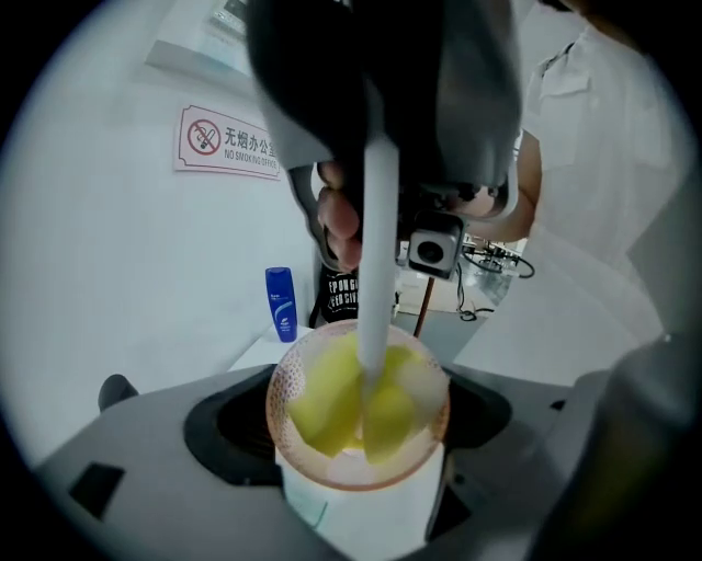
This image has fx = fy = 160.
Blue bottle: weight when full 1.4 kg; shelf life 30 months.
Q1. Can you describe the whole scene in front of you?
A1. I see a round bowl with yellow and whitish contents, and a long white piece reaching down into it. Behind it are a blue bottle and a pale wall with a sign on it. A person in a white top is on the right, and a hand is visible near the top centre.

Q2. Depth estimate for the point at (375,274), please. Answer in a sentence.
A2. I'd estimate 5cm.

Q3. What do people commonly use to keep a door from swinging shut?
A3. A doorstop

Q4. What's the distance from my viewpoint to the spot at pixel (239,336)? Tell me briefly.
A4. Roughly 31cm.

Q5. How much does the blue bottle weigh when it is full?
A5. 1.4 kg

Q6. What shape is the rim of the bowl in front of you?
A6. Round

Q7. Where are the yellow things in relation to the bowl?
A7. The yellow things are in the bowl.

